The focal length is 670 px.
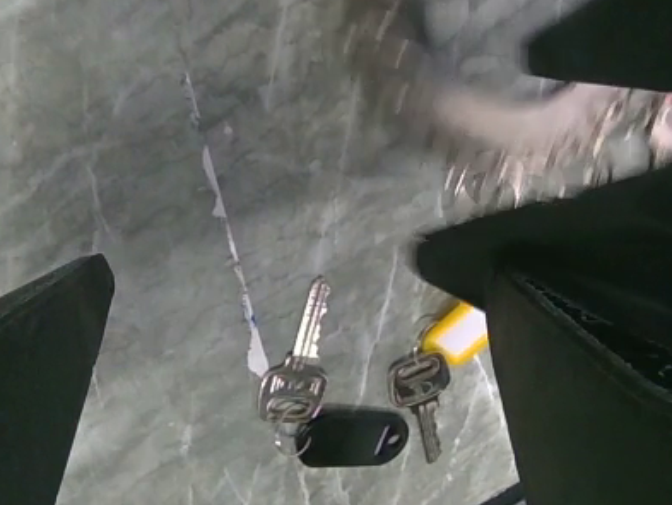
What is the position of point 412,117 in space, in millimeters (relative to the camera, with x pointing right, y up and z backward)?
(26, 46, -224)

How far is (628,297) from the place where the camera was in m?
0.134

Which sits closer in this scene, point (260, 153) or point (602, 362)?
point (602, 362)

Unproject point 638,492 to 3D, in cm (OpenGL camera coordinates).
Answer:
(3.5, -2.7, -8.0)

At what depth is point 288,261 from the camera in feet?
0.725

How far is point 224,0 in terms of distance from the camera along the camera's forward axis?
0.603 feet

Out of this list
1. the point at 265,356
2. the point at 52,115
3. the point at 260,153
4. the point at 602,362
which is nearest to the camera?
the point at 602,362

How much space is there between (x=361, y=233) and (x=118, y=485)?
0.373 ft

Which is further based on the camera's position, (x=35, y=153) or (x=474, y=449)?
(x=474, y=449)

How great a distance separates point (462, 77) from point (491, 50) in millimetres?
15

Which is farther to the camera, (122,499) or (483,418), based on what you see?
(483,418)

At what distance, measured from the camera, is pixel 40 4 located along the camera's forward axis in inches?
6.44

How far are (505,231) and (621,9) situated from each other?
9.6cm

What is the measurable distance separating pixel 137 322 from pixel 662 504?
0.530 feet

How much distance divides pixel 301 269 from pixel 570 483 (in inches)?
5.28

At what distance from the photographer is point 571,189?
0.268 m

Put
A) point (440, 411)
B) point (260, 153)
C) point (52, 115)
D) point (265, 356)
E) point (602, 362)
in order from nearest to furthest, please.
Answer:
point (602, 362), point (52, 115), point (260, 153), point (265, 356), point (440, 411)

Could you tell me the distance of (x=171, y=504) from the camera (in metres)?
0.232

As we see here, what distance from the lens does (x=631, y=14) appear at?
0.623ft

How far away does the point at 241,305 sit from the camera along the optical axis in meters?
0.219

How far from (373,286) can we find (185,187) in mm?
78

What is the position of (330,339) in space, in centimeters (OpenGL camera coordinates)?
(-0.2, -3.0, -23.9)

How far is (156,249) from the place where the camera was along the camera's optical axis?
200 millimetres
